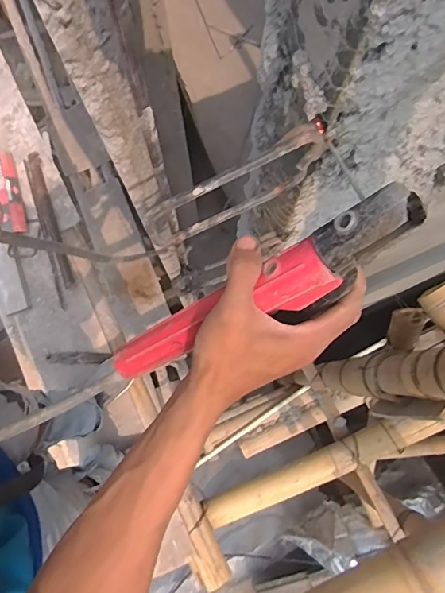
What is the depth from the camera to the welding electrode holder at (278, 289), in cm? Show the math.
Opposite edges: (126, 379), (420, 201)
Physical size across the view ≈ 25.7 cm
Size in the image = sqrt((420 - 126)^2 + (379 - 201)^2) = 344 px
Focal length ≈ 450 px
Distance from the camera = focal length * physical size / size in the image = 450 * 25.7 / 344 = 33.6 cm
